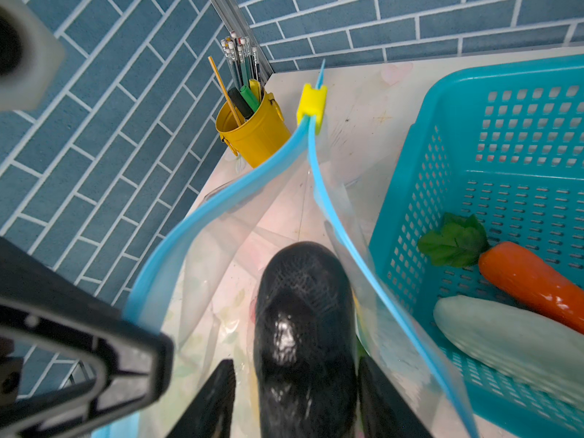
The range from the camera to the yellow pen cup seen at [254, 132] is 15.2 in.
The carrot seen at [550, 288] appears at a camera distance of 7.9 in.
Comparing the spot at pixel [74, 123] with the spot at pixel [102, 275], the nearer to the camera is the spot at pixel [74, 123].
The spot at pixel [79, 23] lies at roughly 15.6 in from the camera.
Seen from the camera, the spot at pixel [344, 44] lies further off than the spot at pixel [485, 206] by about 8.8 in.
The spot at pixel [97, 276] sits 19.0 in from the camera.
